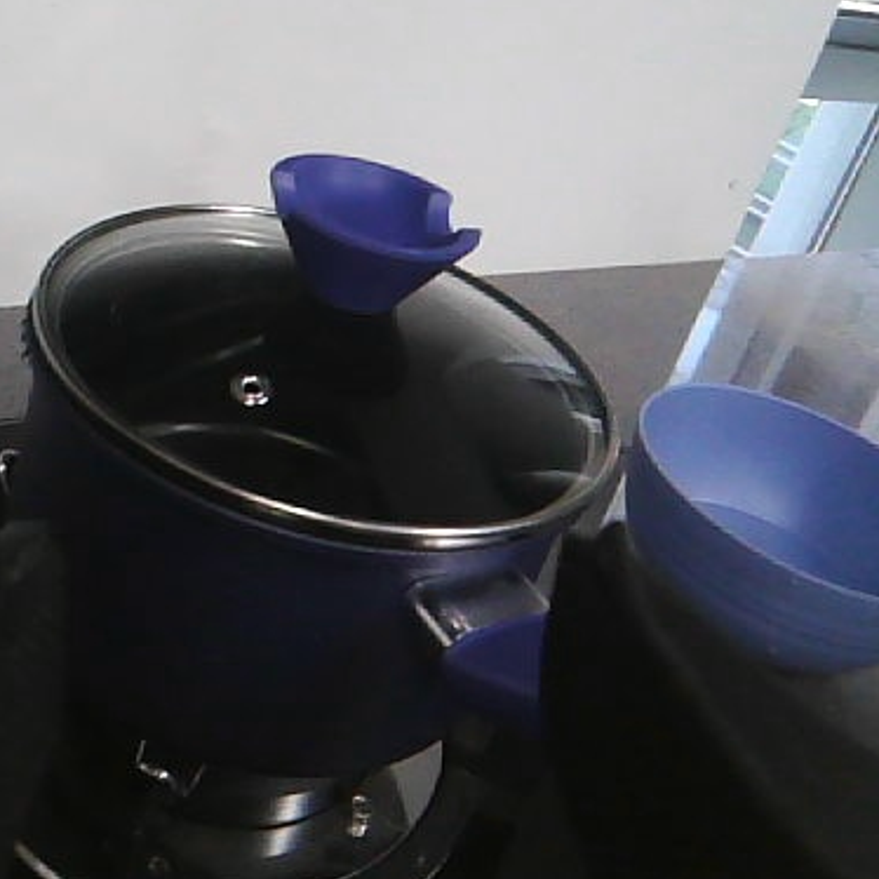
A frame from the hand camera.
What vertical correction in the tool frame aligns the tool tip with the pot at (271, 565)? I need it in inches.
down: 3.2

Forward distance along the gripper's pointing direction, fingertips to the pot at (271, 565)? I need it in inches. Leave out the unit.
5.0

